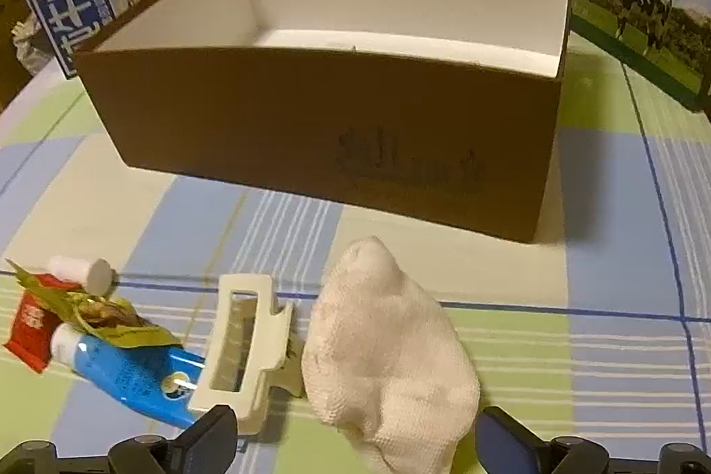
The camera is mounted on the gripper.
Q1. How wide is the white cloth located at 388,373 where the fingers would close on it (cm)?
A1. 8.5 cm

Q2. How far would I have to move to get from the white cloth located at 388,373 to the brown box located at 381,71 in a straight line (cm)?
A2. 14.9 cm

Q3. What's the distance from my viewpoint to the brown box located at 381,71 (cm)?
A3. 24.2 cm

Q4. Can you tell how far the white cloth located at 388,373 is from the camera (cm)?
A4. 21.2 cm

